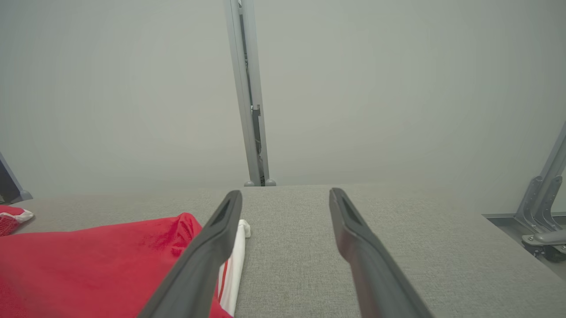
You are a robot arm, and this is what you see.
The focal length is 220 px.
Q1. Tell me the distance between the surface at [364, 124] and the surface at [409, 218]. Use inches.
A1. 15.4 inches

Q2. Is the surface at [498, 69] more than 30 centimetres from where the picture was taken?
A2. yes

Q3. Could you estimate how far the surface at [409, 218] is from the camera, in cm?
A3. 33.4 centimetres

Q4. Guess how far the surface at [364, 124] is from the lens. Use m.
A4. 0.667 metres

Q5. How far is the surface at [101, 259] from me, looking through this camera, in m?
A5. 0.243 metres

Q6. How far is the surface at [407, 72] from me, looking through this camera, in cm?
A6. 59.8 centimetres

